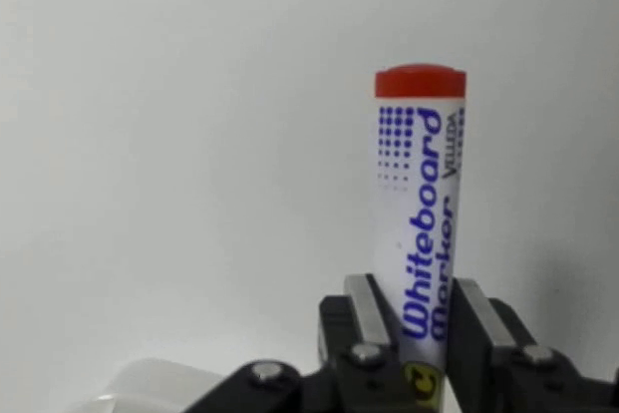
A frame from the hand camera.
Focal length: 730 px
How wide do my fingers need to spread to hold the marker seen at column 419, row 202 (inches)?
around 0.7in
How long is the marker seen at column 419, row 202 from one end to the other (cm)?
around 6.5cm
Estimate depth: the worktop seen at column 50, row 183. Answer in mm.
around 269mm
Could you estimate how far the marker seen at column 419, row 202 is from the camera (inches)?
around 6.2in
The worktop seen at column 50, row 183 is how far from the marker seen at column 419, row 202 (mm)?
around 162mm
